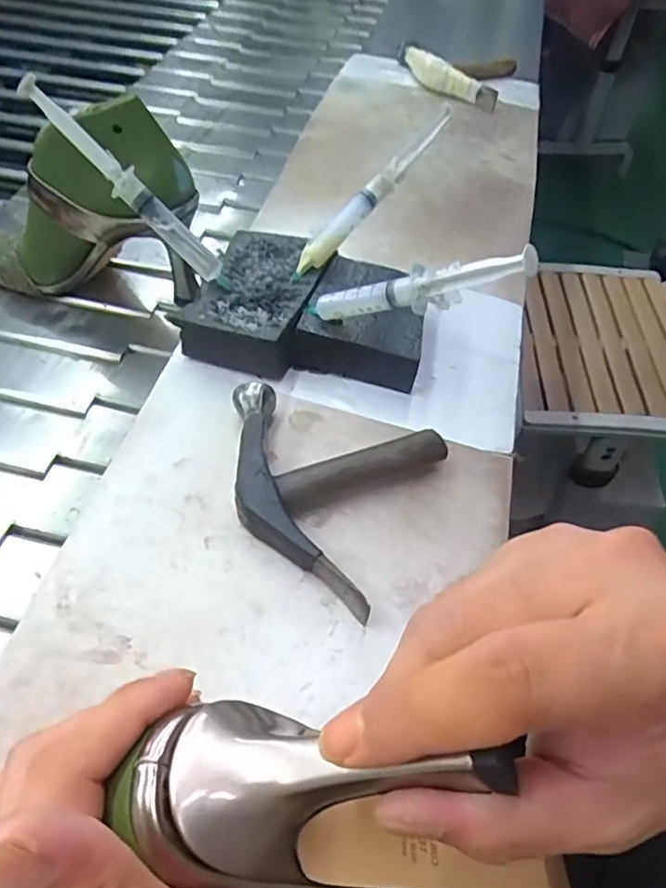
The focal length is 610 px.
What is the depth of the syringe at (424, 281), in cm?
36.6
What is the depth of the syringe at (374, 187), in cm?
44.5
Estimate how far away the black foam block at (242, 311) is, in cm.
45.7
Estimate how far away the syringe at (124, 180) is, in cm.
40.6
